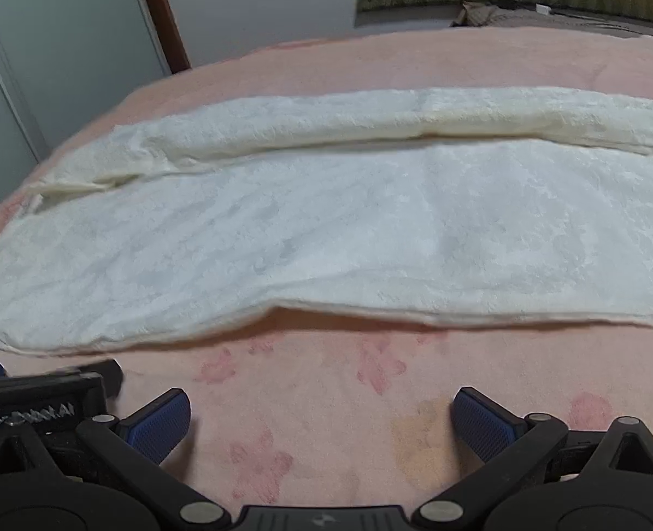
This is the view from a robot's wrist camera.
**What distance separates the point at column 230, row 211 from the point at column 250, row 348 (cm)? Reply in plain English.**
The distance is about 12.8 cm.

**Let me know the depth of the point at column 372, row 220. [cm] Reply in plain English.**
25.9 cm or so.

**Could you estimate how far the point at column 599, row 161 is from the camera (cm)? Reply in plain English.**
It's about 26.0 cm away.

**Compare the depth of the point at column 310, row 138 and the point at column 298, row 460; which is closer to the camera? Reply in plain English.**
It's the point at column 298, row 460.

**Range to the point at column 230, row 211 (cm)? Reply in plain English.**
30.0 cm or so.

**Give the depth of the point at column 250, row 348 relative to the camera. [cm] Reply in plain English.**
Looks like 20.9 cm.

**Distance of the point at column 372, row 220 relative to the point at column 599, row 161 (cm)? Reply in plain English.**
19.1 cm or so.

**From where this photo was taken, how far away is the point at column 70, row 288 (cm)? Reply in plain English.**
It's roughly 27.9 cm from the lens.

